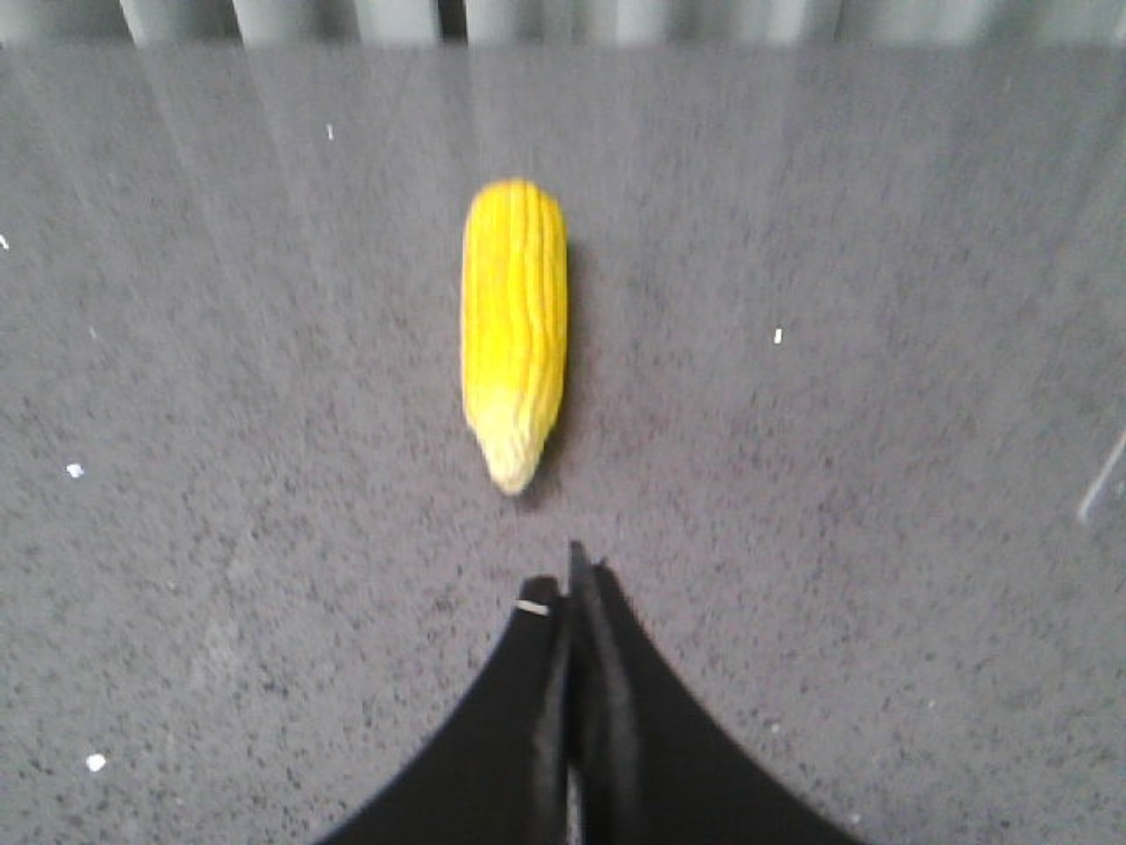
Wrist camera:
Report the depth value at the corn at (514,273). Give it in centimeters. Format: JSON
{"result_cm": 38.5}
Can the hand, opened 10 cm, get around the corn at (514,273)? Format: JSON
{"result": true}
